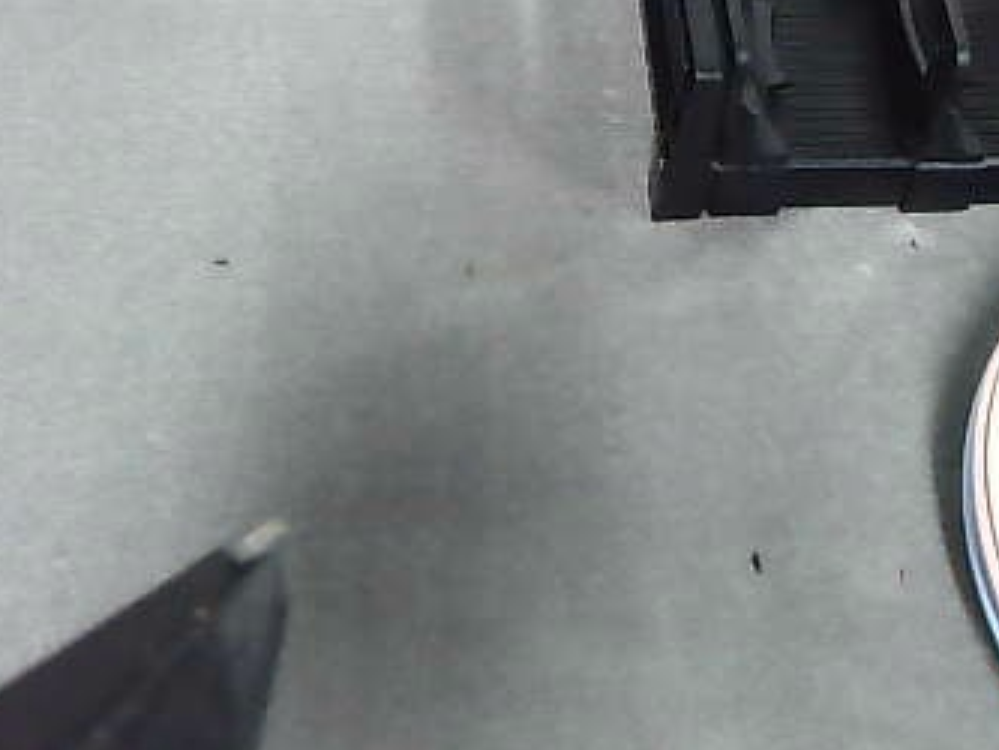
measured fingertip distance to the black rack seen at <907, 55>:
352 millimeters
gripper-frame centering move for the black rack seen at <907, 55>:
77 millimeters right, 32 millimeters down
